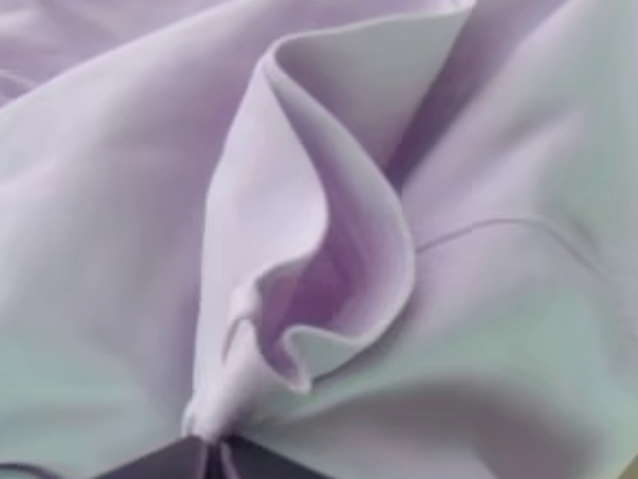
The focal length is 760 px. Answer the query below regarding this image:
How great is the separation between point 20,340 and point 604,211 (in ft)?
0.488

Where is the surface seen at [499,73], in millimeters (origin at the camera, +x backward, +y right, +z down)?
(-193, 49, -44)

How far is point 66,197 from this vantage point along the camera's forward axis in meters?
0.175

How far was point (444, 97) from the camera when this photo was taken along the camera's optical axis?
19.3 cm

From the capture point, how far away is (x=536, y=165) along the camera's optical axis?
183 mm

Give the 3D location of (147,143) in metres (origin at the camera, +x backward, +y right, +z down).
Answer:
(-0.184, -0.042, -0.024)

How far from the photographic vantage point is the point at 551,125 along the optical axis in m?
0.188

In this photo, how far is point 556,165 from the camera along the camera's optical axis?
18.4 centimetres

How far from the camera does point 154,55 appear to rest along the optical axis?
0.186 meters

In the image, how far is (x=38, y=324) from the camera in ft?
0.551

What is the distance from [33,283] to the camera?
168 millimetres

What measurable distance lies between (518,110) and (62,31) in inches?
6.19

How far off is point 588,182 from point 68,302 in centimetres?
13.3

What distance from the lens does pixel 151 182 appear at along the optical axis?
0.603 feet

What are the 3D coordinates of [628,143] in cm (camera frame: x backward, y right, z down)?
(-19.2, 8.4, -2.6)
